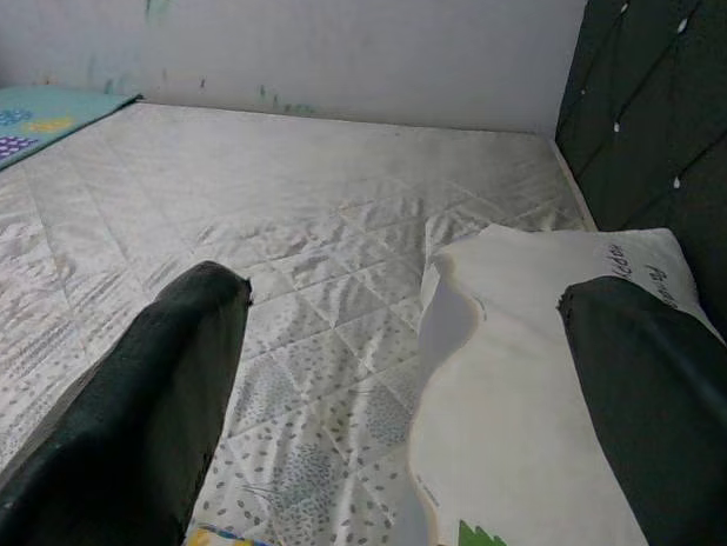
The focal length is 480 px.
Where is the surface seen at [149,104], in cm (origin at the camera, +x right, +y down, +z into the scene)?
(-63.7, -50.3, 143.4)

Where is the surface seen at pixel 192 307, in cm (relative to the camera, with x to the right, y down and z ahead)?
(-2.6, 0.5, 7.4)

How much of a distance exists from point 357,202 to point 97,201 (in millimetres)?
502

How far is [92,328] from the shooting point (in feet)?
2.087

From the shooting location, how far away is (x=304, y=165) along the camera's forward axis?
43.03 inches

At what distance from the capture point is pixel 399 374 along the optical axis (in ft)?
1.928

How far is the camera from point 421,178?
104.2 centimetres

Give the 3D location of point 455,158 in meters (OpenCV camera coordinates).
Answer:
(0.218, -0.270, 1.134)

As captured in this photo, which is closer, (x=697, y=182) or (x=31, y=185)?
(x=697, y=182)

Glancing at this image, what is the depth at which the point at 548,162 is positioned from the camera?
3.652 ft

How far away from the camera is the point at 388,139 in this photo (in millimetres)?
1232

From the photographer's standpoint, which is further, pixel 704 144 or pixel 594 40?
pixel 594 40

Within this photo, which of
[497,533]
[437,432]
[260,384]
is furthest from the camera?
[260,384]

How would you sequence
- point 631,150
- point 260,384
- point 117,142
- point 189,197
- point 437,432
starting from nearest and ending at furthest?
point 437,432
point 260,384
point 631,150
point 189,197
point 117,142

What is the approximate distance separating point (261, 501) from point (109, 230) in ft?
1.965

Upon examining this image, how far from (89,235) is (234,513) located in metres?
0.595

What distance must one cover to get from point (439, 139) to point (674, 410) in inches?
48.33

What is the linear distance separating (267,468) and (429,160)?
0.826 meters

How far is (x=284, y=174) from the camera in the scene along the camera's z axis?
1.048 m

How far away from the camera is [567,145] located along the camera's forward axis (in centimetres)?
111.5

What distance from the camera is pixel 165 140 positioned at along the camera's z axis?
120.1 centimetres

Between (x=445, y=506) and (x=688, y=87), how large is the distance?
61.4 cm

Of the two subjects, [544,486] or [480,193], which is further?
[480,193]
